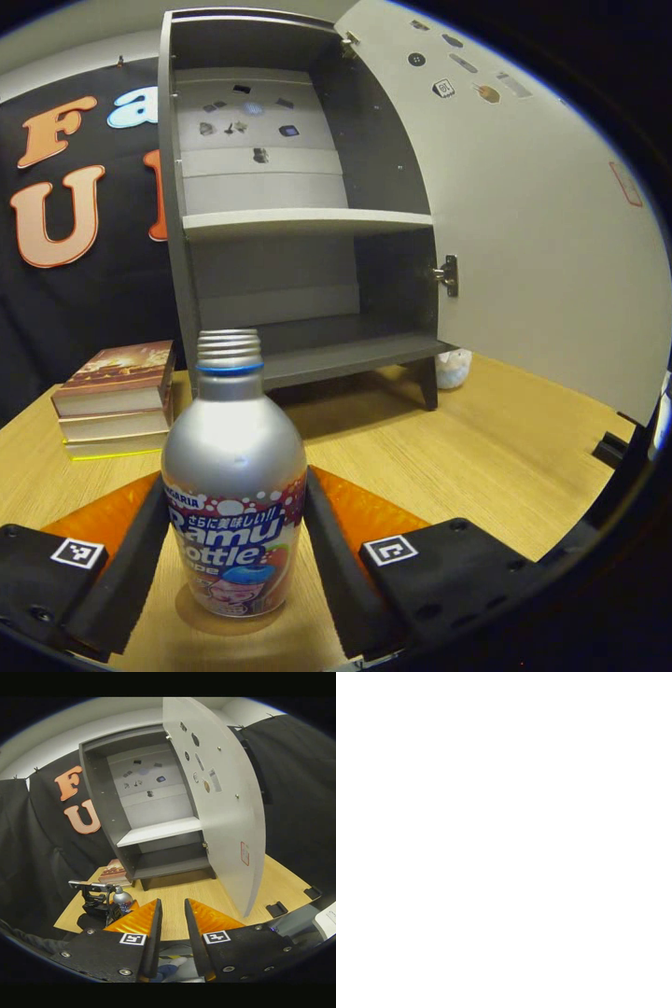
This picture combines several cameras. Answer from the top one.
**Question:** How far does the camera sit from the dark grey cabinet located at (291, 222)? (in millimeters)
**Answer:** Estimated at 332 mm.

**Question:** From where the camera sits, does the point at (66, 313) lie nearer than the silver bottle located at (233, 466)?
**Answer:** No

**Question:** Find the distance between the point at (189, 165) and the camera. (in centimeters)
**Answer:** Roughly 48.2 cm.

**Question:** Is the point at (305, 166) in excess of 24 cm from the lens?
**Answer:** Yes

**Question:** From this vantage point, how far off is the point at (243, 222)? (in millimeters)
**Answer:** 291 mm or so.

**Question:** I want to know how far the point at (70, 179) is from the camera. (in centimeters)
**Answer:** 47.9 cm from the camera.

